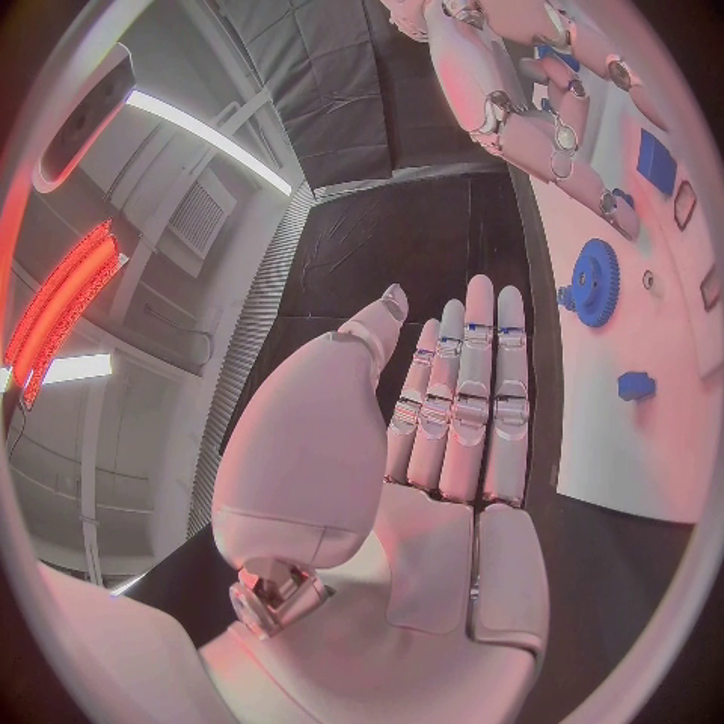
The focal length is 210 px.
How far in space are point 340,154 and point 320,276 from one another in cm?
65.3

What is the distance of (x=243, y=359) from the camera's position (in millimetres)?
1169

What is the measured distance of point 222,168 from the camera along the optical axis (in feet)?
4.281

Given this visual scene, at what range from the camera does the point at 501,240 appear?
680 mm

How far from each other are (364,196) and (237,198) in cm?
140.3

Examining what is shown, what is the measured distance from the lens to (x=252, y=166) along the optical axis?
121.9cm

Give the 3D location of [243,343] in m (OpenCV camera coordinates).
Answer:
(-0.811, -0.112, 1.222)

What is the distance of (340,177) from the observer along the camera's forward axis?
1122mm

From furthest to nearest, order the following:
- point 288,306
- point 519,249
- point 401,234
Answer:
point 288,306 → point 401,234 → point 519,249

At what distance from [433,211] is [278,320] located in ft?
3.113

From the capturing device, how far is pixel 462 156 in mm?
888

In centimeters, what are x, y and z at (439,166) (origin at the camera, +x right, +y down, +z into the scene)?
(42.6, -91.5, 94.0)

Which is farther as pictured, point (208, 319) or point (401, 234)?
point (208, 319)

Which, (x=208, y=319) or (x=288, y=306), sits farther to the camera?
(x=208, y=319)

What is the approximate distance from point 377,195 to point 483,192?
584 millimetres

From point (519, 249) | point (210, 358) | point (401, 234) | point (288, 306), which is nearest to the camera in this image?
point (519, 249)

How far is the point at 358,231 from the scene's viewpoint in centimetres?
102.1

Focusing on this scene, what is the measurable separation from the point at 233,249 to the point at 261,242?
285 millimetres

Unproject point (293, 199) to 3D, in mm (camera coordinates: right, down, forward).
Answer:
(-633, -1147, 1516)

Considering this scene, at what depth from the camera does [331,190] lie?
1280mm

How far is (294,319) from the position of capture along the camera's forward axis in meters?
1.053

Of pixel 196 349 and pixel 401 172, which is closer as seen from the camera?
pixel 401 172

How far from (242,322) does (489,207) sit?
1.590m
